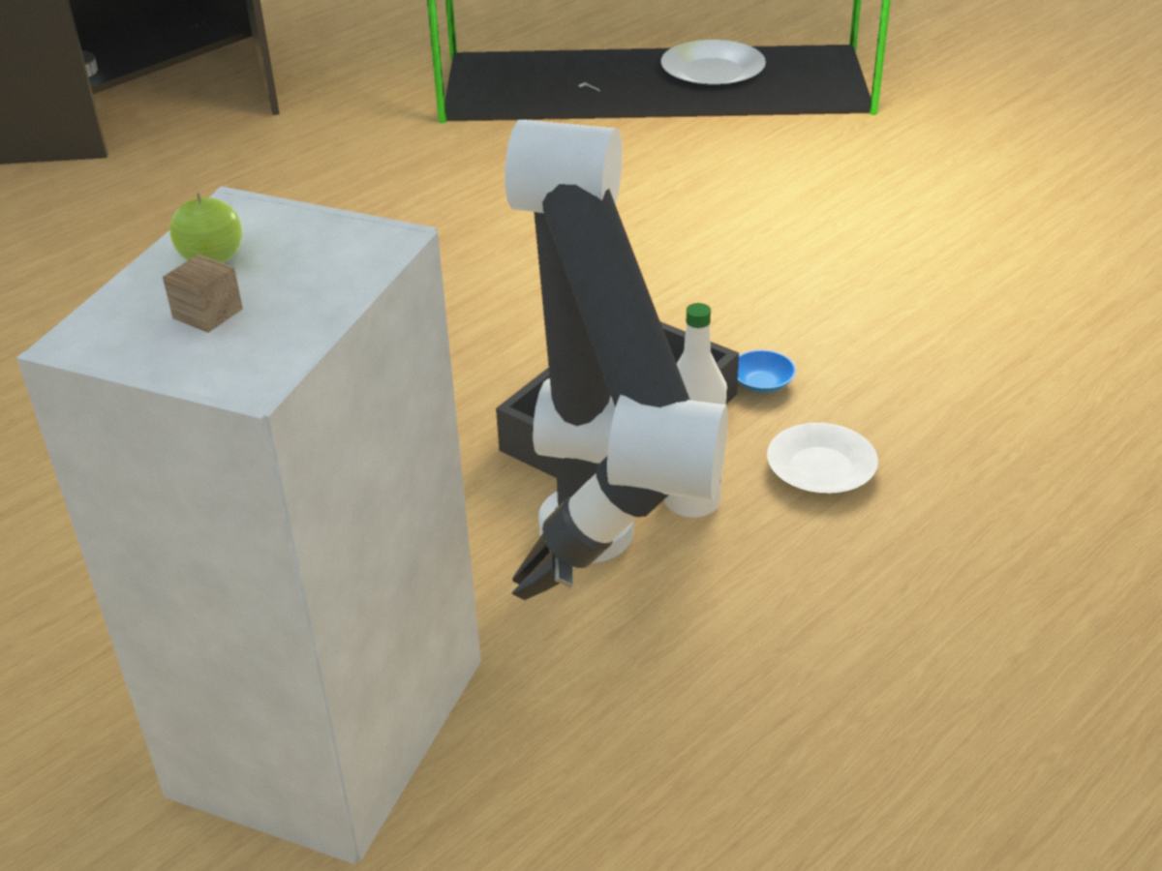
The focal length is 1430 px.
| the bowl seen at (765, 371)-the cube seen at (202, 292) closer to camera | the cube |
| point (1151, 68)-point (365, 785) closer to camera | point (365, 785) |
| the plate seen at (822, 458)-point (94, 397) closer to camera | point (94, 397) |
| point (421, 675)-point (564, 57) closer to camera | point (421, 675) |
| range to point (443, 520) | 5 ft |
| point (572, 333) distance from viewpoint | 5 ft |
| d(the cube seen at (202, 292), point (1151, 68)) | 8 ft |
